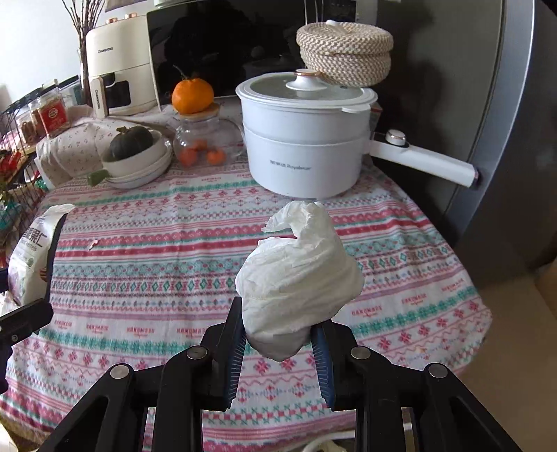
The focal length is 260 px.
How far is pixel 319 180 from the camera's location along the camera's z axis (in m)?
0.407

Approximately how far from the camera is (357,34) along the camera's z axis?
0.310 m

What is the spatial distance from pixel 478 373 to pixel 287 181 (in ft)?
2.312

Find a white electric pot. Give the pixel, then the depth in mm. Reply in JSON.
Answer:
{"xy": [306, 139], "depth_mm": 353}

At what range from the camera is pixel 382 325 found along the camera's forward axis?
28.6 cm

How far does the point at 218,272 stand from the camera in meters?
0.348

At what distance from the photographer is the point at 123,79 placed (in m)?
0.504

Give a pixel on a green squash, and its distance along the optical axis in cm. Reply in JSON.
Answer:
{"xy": [132, 141], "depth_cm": 45.5}

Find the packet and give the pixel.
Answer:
[31,254]

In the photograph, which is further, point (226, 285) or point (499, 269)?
point (499, 269)

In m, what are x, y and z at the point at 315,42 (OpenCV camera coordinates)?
(0.056, -0.298, 0.321)

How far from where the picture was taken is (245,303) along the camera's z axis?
0.085 m

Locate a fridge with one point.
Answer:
(505,139)

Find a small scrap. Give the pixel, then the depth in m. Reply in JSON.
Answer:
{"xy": [93, 244], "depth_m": 0.375}

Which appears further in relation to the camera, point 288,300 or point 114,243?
point 114,243

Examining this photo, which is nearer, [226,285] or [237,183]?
[226,285]

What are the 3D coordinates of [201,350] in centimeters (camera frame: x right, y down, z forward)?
(-2.3, 3.4, 6.8)

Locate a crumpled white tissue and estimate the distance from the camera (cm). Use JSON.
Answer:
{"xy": [299, 275], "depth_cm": 8.3}

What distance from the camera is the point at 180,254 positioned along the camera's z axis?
0.370 meters

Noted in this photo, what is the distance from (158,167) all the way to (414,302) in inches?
20.44

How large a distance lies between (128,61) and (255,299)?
0.723 m

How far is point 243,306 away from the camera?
0.280 feet

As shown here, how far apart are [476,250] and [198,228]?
58.5cm
